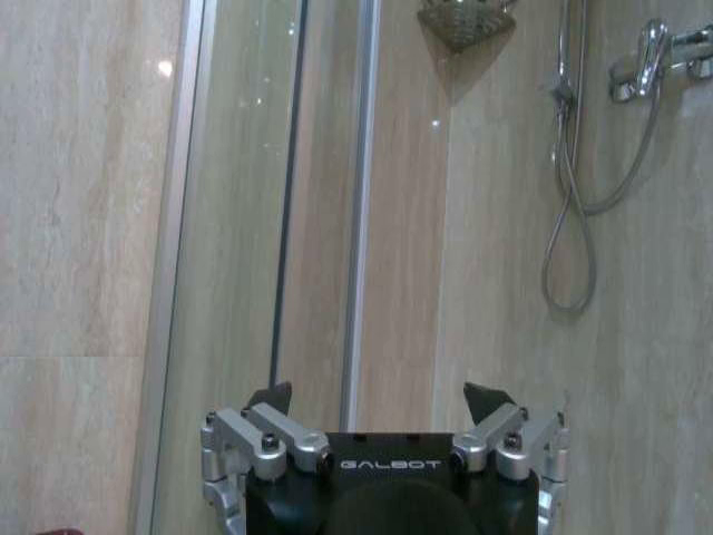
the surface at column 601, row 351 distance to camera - 0.88 m
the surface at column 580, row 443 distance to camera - 0.88 m
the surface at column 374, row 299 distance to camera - 1.02 m
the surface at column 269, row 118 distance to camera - 0.61 m
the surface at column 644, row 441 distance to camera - 0.80 m
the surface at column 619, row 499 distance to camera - 0.82 m
